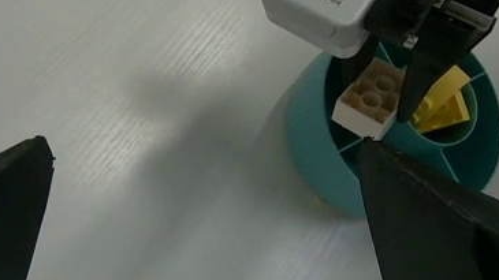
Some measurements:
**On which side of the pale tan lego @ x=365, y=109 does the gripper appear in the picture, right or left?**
Left.

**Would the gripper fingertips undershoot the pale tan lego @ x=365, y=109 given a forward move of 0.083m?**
Yes.

